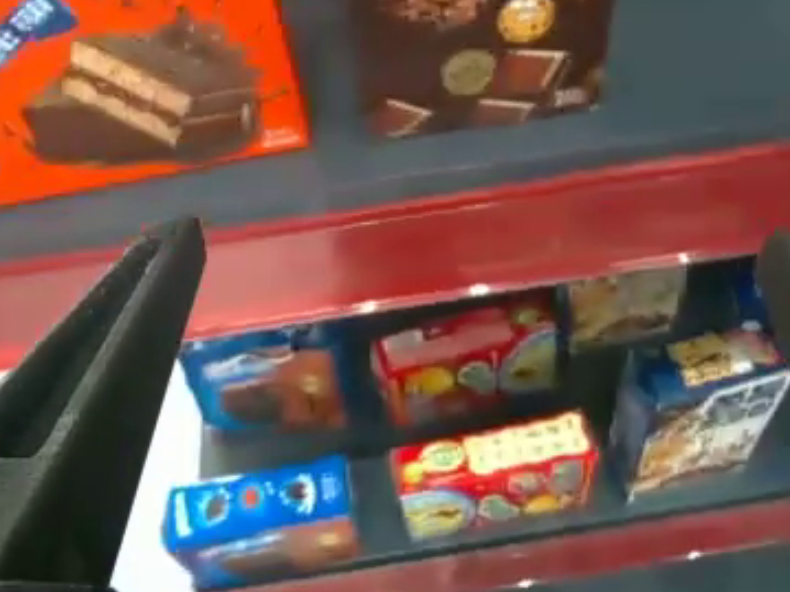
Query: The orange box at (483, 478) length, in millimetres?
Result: Somewhere around 144 millimetres.
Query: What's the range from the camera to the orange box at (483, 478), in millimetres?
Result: About 521 millimetres from the camera.
